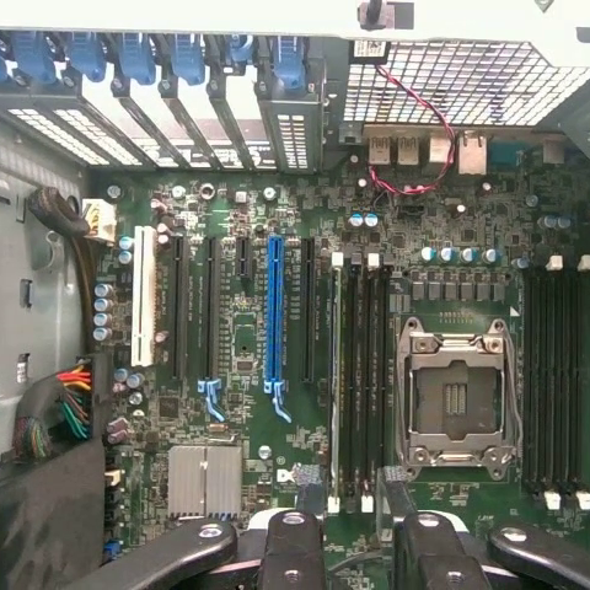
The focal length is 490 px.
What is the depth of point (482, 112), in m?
0.26
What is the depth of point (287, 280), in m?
0.31
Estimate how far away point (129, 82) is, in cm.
20.2
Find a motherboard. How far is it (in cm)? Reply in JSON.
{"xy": [343, 328], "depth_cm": 30.9}
